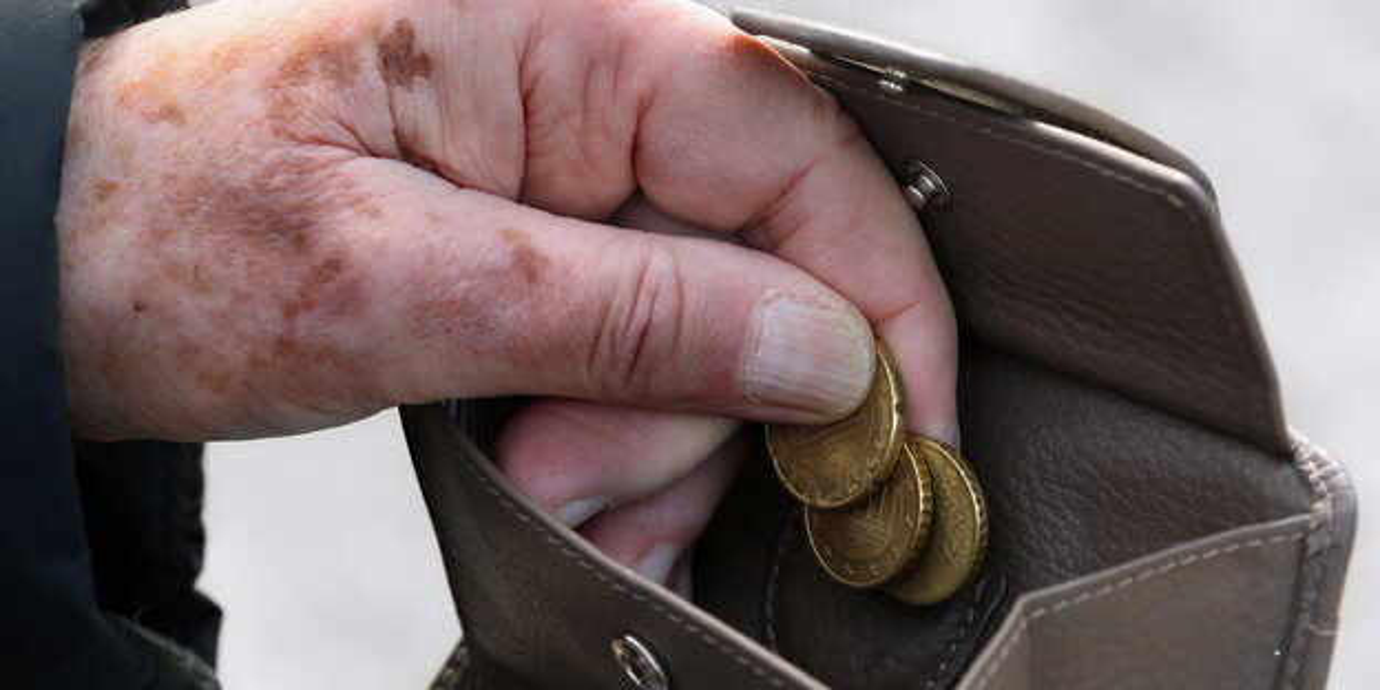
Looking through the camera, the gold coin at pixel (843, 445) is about 344 millimeters away.
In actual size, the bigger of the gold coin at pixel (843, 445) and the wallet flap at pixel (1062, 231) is the wallet flap.
